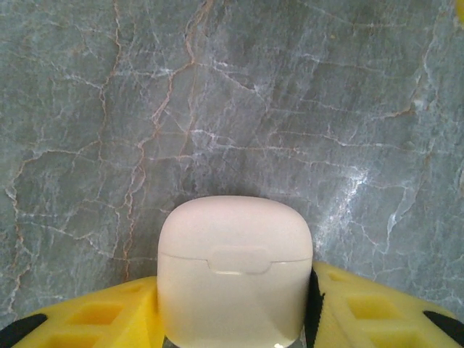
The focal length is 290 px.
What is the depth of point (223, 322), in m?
0.07
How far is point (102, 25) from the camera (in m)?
0.09
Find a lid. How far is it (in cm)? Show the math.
Location: (263, 228)
Edge pixels: (161, 232), (309, 232)
Apparent span = 309 - 161 = 148 px
Real span ≈ 4.3 cm
Distance from the camera = focal length · real span / apparent span = 290 · 4.3 / 148 = 8.4 cm
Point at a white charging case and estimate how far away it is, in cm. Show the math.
Location: (235, 254)
Edge pixels: (157, 271), (309, 271)
Apparent span = 309 - 157 = 152 px
Real span ≈ 4.2 cm
Distance from the camera = focal length · real span / apparent span = 290 · 4.2 / 152 = 8.0 cm
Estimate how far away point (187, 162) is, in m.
0.10
